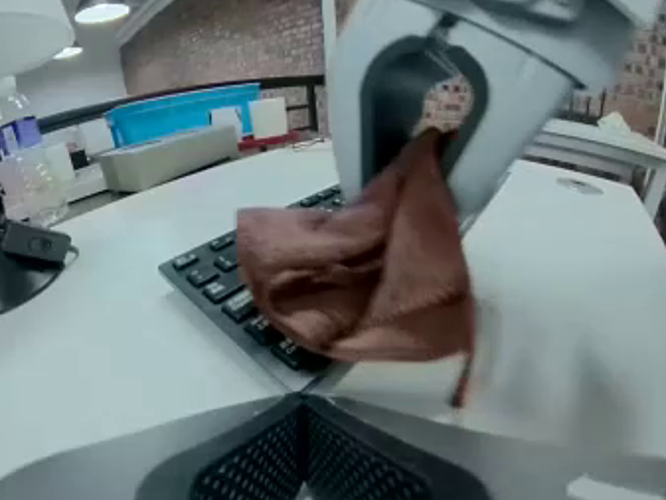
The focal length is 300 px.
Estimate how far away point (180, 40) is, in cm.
342.1
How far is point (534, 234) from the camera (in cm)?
21.6
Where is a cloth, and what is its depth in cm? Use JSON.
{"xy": [366, 269], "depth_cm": 10.7}
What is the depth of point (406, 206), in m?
0.112
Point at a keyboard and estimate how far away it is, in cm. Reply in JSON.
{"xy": [218, 277], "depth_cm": 16.8}
